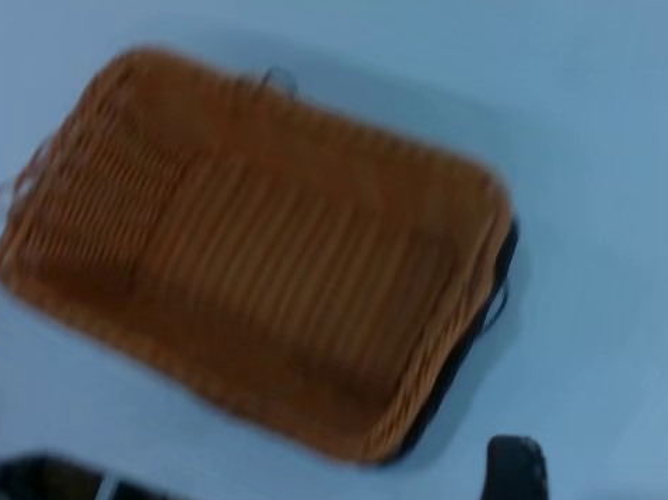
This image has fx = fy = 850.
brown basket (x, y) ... column 261, row 258
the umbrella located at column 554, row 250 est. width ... Can't see any umbrella.
